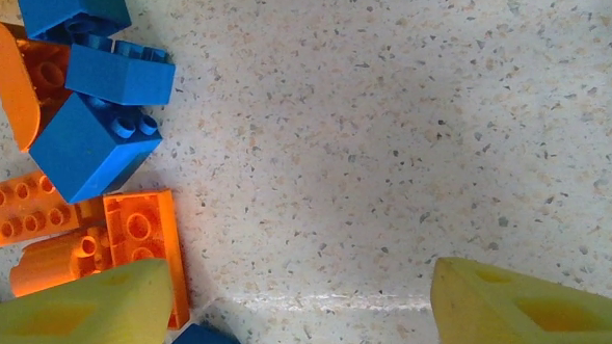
**Looking at this photo, which direction (right or left) should the gripper shift to line up with the small blue brick near (70, 6)?**
left

**With respect to the small blue brick near (70, 6), what is the relative position of the orange brick near (19, 209) along the camera's left/right, up/down and forward/back axes?**
left 1.6 inches / down 3.5 inches / forward 1.2 inches

